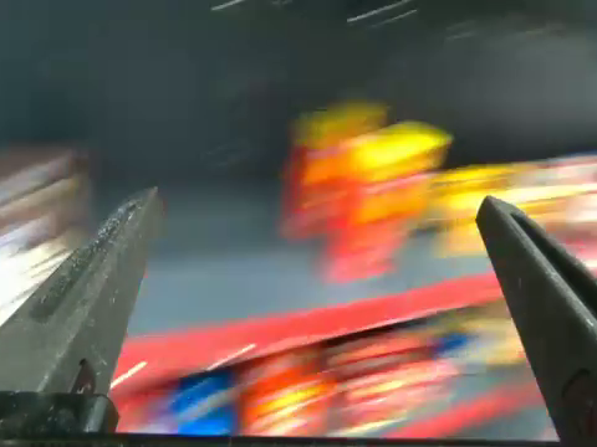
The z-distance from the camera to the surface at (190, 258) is 56.7 cm.
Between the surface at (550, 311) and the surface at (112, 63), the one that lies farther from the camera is the surface at (112, 63).
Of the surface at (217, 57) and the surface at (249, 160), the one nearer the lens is the surface at (217, 57).
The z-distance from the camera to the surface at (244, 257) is 59.1 cm.
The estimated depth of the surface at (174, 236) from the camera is 60.6 cm.
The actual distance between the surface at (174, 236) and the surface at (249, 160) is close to 20.5 cm.
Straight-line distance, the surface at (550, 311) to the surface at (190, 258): 52.0 cm.
